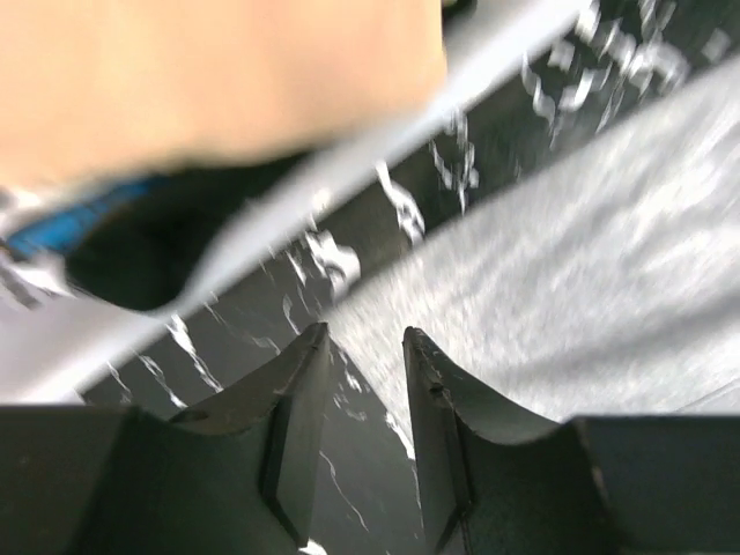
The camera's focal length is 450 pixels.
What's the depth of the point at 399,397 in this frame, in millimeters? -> 292 mm, roughly.
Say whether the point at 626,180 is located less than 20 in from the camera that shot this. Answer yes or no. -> yes
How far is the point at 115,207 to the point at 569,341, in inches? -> Just about 9.4 in.
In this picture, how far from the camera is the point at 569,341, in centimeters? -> 26.2 cm, roughly.
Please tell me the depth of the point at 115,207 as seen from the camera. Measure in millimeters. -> Its depth is about 156 mm.
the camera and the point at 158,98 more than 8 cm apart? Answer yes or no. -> yes
